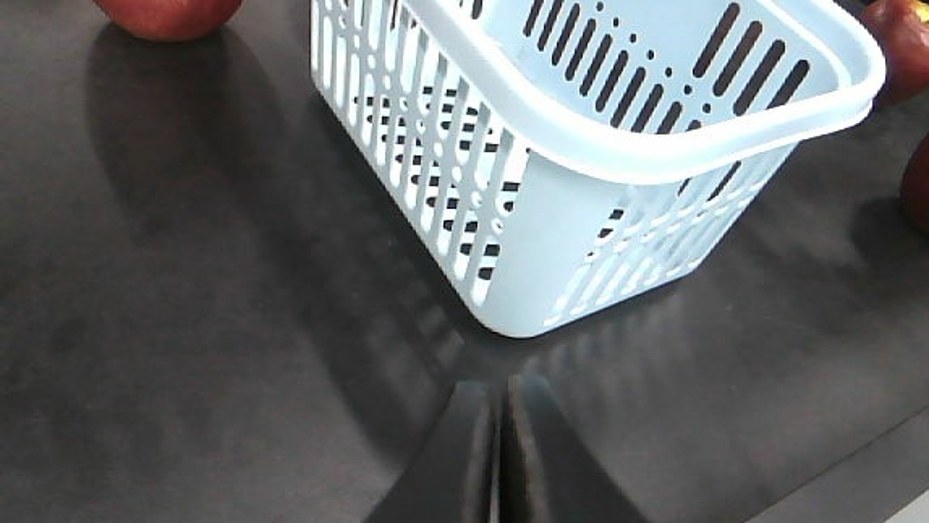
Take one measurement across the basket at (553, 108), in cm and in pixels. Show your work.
True span ≈ 26.9 cm
Opposite edges: (330, 108), (869, 108)
Apparent span = 869 - 330 = 539 px
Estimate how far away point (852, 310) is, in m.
0.47
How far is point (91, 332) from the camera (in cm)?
33.7
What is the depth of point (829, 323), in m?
0.46
